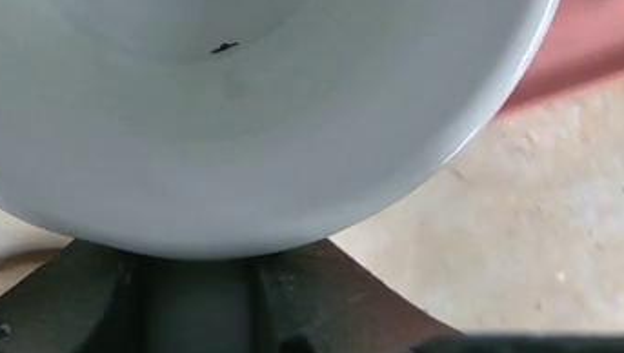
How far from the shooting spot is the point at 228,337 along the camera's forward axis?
0.107 meters

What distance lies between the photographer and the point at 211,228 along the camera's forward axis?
0.099 m

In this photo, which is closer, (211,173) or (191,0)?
(211,173)

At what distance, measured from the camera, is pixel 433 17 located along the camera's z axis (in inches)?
4.26

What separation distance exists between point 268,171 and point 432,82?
2.4 cm

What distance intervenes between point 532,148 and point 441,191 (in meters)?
0.036

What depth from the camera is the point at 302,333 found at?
0.077 meters

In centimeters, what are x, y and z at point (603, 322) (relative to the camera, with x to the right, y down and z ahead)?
(10.6, 5.3, 31.5)

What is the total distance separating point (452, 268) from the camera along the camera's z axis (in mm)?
296

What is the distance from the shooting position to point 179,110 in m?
0.121

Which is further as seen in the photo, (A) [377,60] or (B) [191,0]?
(B) [191,0]

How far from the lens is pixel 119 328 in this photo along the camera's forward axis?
0.086m

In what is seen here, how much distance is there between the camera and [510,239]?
0.977 feet

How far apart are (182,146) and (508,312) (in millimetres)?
221

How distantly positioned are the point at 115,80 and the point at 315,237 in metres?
0.046

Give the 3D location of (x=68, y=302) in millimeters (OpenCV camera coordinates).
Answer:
(-26, 13, 82)

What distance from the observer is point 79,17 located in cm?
13.0

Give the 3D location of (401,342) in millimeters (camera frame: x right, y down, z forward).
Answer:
(8, 15, 75)

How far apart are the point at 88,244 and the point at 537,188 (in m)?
0.223
